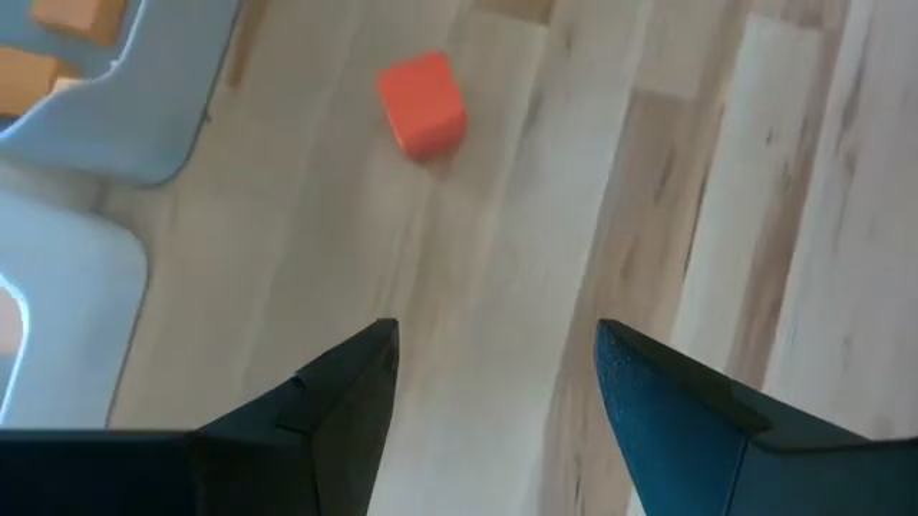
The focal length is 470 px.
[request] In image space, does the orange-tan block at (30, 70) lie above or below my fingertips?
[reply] Above.
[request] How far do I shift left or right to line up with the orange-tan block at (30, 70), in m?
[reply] 0.202 meters left.
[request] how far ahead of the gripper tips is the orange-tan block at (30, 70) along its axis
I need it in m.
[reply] 0.123 meters.
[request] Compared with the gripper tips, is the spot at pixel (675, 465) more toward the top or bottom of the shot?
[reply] Bottom.
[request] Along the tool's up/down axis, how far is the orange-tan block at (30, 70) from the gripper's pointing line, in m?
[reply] 0.065 meters up.
